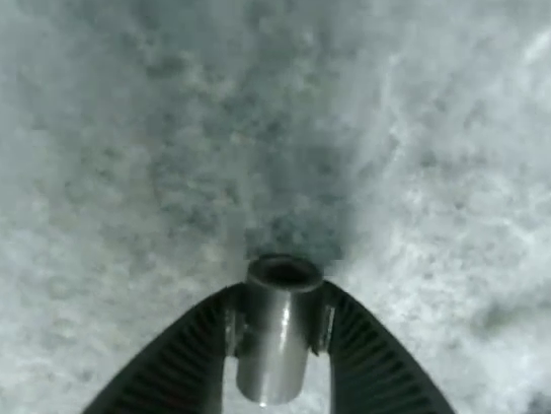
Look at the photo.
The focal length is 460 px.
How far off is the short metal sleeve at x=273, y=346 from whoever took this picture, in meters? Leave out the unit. 0.111
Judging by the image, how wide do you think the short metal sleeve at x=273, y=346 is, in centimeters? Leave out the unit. 1.7
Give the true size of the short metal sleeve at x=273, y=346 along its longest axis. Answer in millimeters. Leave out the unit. 38
